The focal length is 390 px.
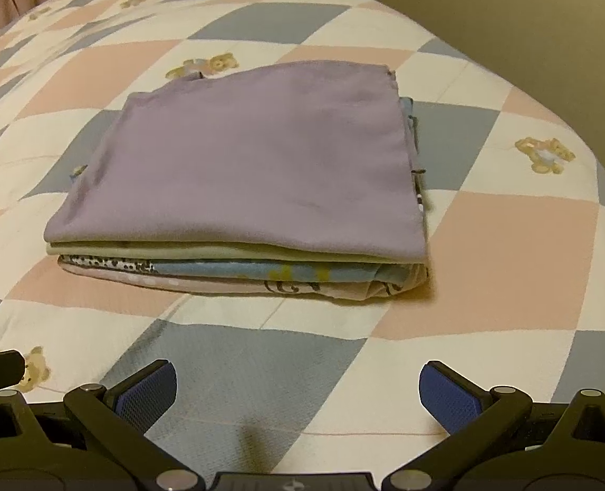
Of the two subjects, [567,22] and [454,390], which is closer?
[454,390]

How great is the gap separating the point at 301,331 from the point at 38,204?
0.28 meters

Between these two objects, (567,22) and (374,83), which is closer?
(374,83)

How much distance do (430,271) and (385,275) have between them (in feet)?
0.15

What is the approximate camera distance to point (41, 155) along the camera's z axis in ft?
1.19

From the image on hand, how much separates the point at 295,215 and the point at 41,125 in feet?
1.18

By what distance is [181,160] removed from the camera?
0.28 meters

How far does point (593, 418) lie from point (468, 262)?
200mm

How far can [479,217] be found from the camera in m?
0.28

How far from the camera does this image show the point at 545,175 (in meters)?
0.30

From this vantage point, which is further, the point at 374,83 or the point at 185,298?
the point at 374,83

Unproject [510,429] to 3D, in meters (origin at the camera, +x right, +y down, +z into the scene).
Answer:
(0.046, 0.039, 0.070)

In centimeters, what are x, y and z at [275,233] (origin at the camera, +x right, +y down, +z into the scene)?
(-1.6, -0.7, 22.6)

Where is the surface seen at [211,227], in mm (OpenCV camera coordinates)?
(-54, -11, 230)

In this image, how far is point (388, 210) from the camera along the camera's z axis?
237mm

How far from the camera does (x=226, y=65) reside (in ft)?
1.38

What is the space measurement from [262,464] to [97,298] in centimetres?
16.1

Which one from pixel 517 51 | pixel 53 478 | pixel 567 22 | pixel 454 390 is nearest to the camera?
pixel 53 478

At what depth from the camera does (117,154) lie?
0.30 metres

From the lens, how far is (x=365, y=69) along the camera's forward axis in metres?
0.31

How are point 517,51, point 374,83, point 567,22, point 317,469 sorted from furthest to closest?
point 517,51
point 567,22
point 374,83
point 317,469

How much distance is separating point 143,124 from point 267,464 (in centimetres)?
28.6

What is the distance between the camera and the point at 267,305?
0.842 feet
